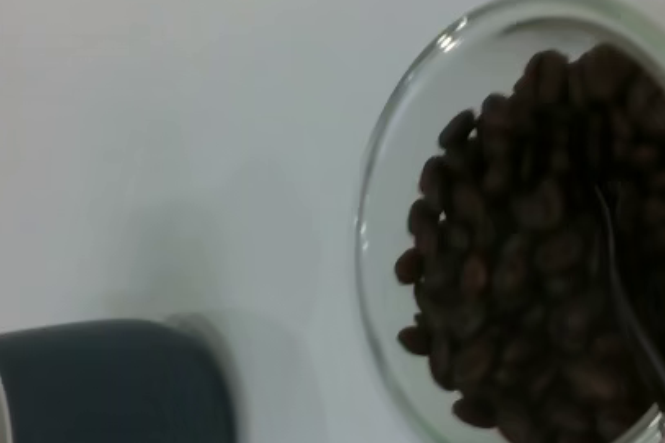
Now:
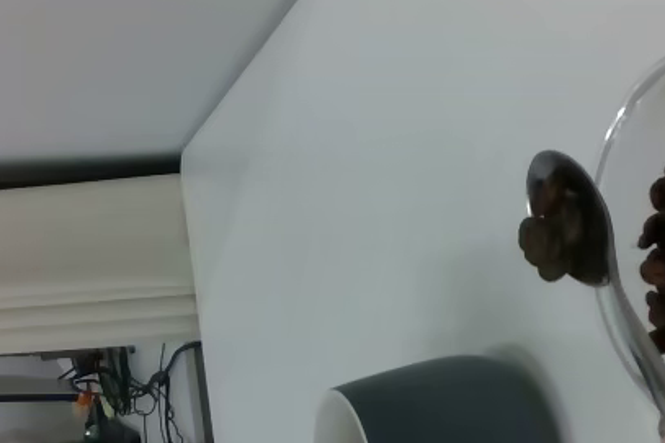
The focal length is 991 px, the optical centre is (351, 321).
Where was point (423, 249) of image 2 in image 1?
[110, 196]
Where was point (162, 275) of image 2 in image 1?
out of view
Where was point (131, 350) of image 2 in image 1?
out of view
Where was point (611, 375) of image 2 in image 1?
[298, 359]
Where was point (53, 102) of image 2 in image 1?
out of view
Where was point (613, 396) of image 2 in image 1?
[297, 382]
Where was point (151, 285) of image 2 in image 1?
out of view
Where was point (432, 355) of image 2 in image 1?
[105, 317]
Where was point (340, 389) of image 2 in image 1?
out of view
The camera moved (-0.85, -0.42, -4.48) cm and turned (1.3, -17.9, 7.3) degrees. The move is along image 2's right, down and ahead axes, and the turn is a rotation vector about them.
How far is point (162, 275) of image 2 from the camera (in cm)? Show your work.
Match in image 1: out of view, so can't triangulate
Depth by eye ≈ 103.1 cm
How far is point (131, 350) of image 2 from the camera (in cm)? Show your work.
Match in image 1: out of view, so can't triangulate
Depth by eye ≈ 199.7 cm
